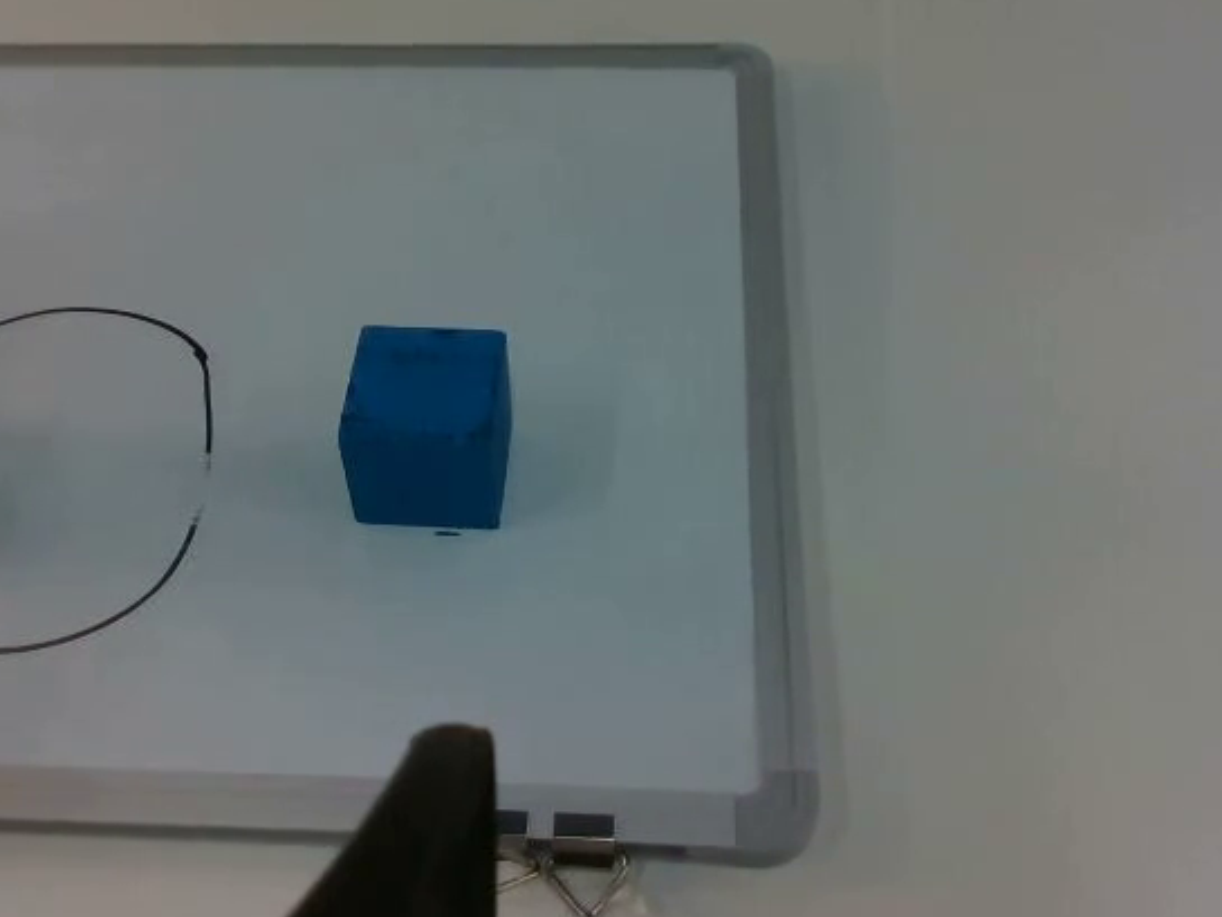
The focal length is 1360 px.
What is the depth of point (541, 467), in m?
0.494
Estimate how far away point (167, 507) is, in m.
0.489
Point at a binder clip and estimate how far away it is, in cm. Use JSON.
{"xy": [570, 864], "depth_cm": 40.4}
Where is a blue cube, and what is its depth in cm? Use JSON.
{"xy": [427, 427], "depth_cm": 43.8}
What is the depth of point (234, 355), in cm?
53.6
